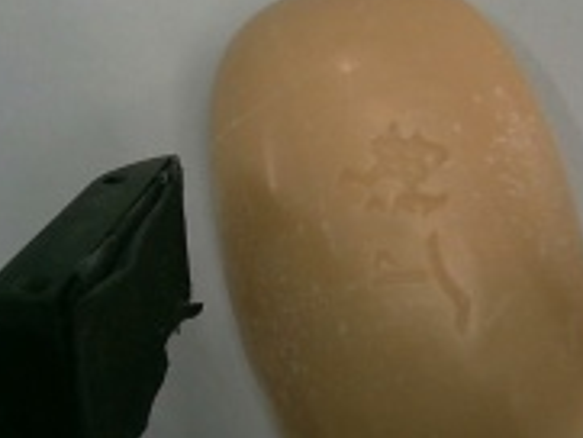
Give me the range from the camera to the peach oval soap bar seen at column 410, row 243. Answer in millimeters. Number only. 106
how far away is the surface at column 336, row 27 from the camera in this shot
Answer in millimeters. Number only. 114
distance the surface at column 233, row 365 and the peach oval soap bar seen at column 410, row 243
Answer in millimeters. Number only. 44
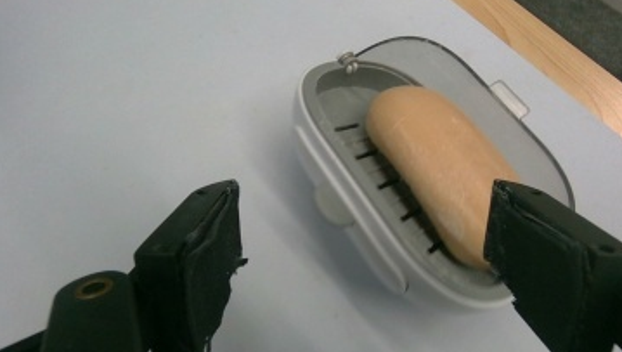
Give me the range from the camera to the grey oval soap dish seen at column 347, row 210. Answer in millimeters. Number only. 153
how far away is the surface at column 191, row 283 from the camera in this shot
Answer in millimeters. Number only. 70
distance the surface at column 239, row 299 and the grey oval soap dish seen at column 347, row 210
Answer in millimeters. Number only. 72
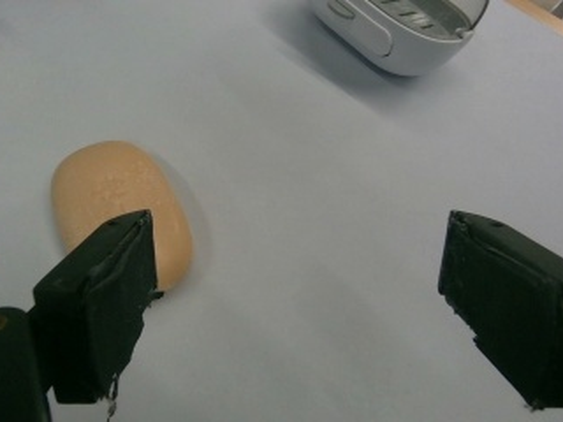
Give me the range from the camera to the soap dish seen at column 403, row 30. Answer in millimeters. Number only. 237
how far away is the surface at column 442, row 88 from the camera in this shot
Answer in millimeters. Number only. 287
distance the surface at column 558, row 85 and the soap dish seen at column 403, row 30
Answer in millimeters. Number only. 159
